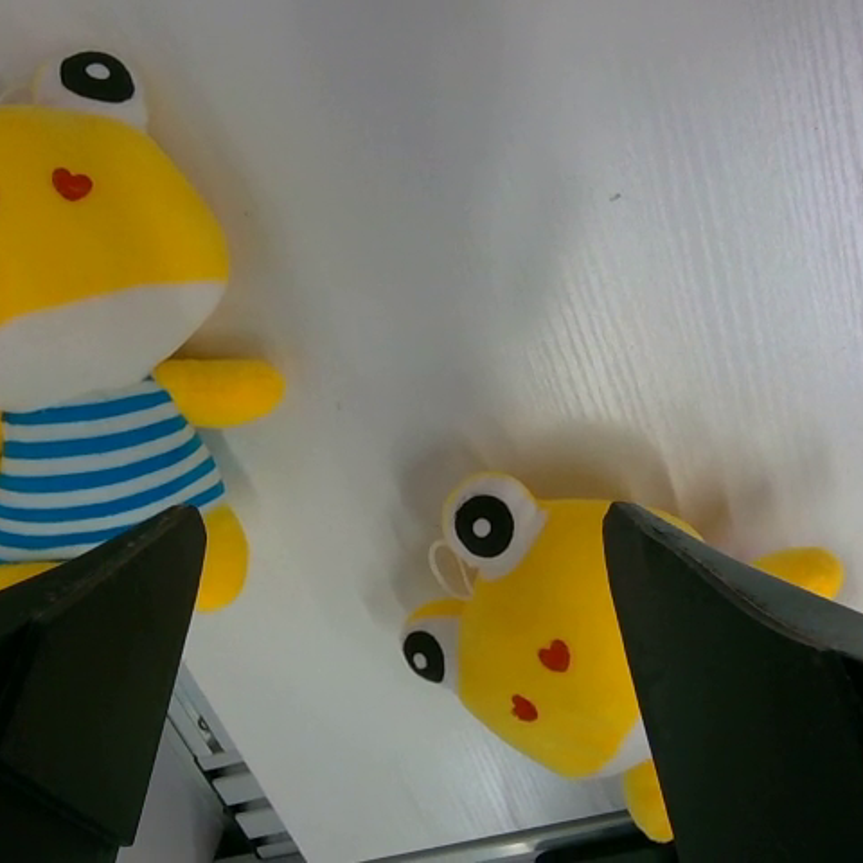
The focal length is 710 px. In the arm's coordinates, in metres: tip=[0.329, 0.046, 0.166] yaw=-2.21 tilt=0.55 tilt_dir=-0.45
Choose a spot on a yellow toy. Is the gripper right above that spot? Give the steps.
Yellow toy: pixel (33, 265)
Spot straight below the gripper: (447, 362)
Error right in the image: about -0.115 m
Error up in the image: about 0.048 m
Image right, in the arm's axes = (cos(yaw), sin(yaw)) = (cos(-2.21), sin(-2.21)) = (-0.597, -0.803)
Image up, in the arm's axes = (-sin(yaw), cos(yaw)) = (0.803, -0.597)
Move = error right * image right + error up * image up = -0.115 * (-0.597, -0.803) + 0.048 * (0.803, -0.597) = (0.107, 0.064) m
New position = tip + move = (0.329, 0.046) + (0.107, 0.064) = (0.436, 0.110) m
Length of the move = sqrt(0.107^2 + 0.064^2) = 0.125 m
Lined up (within 0.02 m)? 0.125 >= 0.02, so no
